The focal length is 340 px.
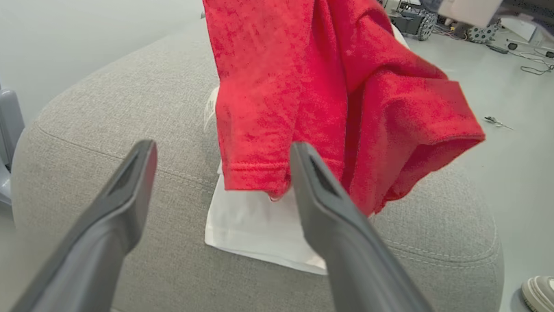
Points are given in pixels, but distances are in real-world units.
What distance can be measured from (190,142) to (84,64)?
0.603m

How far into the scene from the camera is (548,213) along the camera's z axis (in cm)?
105.1

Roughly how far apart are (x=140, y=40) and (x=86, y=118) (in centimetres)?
72.0

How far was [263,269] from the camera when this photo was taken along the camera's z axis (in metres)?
0.303

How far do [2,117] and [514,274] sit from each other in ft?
3.609

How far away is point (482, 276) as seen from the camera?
31.5 cm

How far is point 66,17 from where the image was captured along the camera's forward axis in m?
0.663

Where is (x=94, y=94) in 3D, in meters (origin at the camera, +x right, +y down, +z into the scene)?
(-0.224, -0.077, 0.383)

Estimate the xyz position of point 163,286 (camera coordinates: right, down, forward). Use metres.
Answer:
(-0.116, 0.136, 0.332)

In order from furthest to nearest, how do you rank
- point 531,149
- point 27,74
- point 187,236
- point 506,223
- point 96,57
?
point 531,149 → point 506,223 → point 96,57 → point 27,74 → point 187,236

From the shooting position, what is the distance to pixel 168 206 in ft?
1.013

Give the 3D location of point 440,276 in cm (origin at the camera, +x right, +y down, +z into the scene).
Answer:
(13.5, 10.0, 30.5)

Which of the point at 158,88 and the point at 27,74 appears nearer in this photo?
the point at 158,88

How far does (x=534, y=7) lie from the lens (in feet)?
0.625

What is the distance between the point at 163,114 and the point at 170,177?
89 mm

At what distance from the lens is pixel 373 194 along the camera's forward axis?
22.1 centimetres

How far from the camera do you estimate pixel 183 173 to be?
1.052 ft

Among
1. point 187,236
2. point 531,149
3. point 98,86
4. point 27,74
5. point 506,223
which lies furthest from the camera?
point 531,149

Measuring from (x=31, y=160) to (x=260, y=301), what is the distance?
0.286 metres

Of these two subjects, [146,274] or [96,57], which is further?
[96,57]

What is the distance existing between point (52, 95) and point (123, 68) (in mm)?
366

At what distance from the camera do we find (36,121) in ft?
1.145

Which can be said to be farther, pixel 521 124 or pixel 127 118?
pixel 521 124
